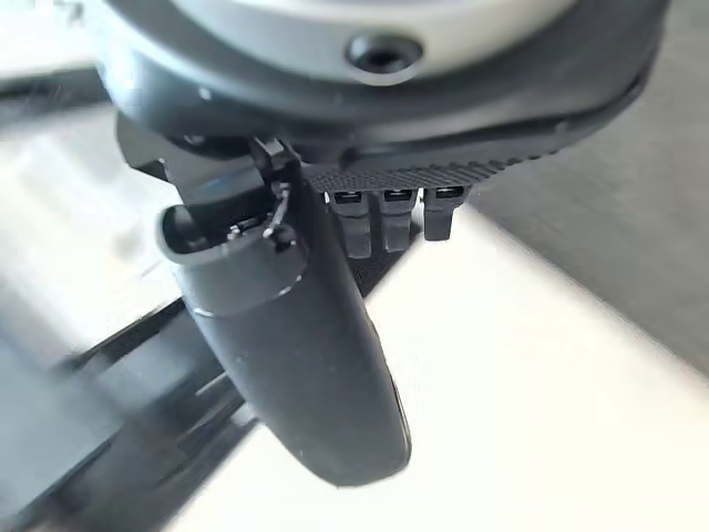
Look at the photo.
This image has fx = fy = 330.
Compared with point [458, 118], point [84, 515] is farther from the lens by 154 mm.
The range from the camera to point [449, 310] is 428 mm.
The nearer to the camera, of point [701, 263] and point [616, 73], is point [616, 73].
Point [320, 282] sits 68 mm from the camera.
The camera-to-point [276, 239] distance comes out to 60 mm.
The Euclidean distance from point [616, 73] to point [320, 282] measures 56 mm.
